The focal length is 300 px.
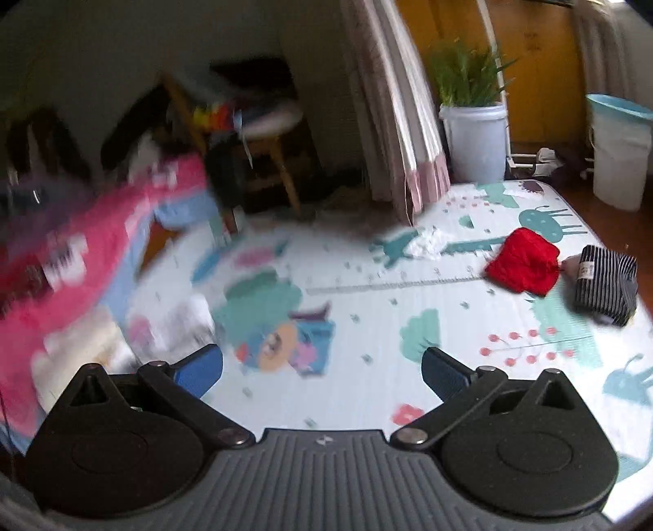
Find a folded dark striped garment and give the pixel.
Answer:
(606,284)

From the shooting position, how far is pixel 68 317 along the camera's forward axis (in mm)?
654

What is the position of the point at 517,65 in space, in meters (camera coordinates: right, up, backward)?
(1.013, 1.080, -1.033)

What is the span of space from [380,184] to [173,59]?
1844 millimetres

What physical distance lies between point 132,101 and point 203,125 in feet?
4.756

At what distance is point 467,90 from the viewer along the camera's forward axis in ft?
3.708

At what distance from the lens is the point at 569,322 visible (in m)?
0.544

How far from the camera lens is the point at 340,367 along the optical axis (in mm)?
678

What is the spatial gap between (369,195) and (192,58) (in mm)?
1634

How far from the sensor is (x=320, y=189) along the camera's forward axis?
1.502 metres

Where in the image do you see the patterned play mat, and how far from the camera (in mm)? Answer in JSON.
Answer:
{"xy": [367, 319], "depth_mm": 779}

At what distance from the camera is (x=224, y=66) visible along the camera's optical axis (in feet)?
5.278

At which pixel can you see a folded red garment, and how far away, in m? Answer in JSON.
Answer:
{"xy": [523, 266], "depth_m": 0.683}

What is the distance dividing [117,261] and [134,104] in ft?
6.362

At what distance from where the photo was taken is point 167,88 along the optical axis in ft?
3.496

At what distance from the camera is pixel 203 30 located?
1.454 meters

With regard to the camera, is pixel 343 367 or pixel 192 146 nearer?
pixel 343 367

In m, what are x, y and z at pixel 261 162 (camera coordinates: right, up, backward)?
(-0.260, 0.509, -1.292)

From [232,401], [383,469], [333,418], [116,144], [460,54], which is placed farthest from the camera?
[116,144]

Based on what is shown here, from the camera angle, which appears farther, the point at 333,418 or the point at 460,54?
the point at 460,54
